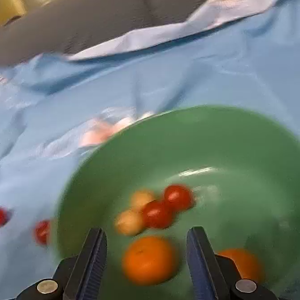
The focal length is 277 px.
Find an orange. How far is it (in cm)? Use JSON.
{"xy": [150, 260], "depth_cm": 20.7}
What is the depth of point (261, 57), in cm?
44.7
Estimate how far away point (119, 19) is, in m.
0.578
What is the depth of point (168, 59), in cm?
53.6
